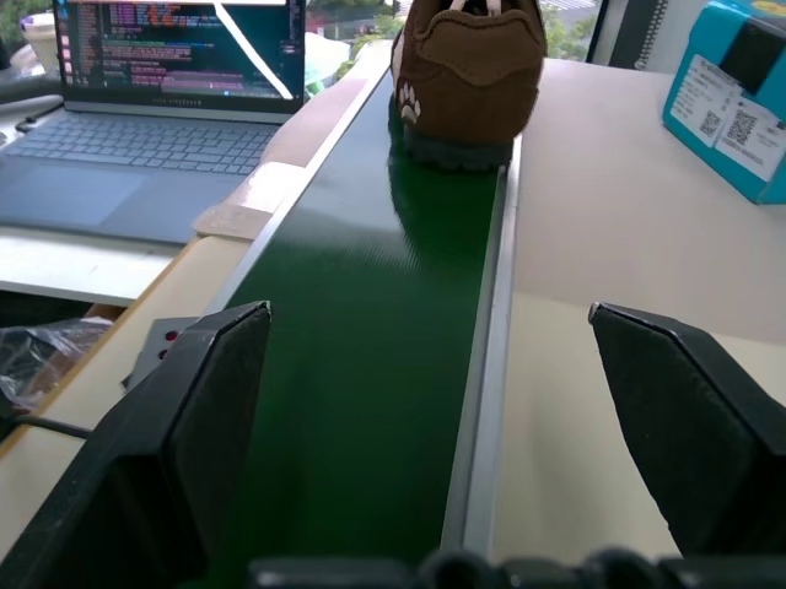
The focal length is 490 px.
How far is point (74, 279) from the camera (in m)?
0.362
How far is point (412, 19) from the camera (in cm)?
20.1
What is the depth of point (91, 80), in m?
0.578
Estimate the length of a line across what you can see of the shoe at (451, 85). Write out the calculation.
Actual span ≈ 6.2 cm
Edges: (393, 85), (537, 85)
Span in pixels = 537 - 393 = 144 px
